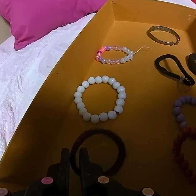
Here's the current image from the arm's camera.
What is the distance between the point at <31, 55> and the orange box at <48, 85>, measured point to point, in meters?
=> 0.179 meters.
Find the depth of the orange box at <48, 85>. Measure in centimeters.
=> 12.9 centimeters.
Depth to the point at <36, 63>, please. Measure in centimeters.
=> 24.4 centimeters.
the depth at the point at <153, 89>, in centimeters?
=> 17.0 centimeters.
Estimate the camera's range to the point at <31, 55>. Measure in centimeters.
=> 26.6 centimeters.
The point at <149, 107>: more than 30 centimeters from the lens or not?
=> No.
